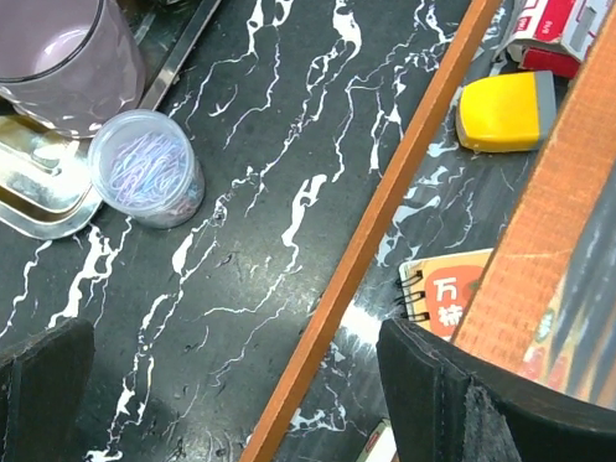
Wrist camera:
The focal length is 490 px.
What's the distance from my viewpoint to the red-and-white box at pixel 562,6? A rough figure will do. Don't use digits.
Twenty-eight centimetres.
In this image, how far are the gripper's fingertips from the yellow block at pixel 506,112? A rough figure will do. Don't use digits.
Twenty-three centimetres.
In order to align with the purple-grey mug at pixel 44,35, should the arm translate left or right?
Left.
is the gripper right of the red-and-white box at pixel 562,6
No.
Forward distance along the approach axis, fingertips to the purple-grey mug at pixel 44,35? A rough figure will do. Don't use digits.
Twenty-five centimetres.
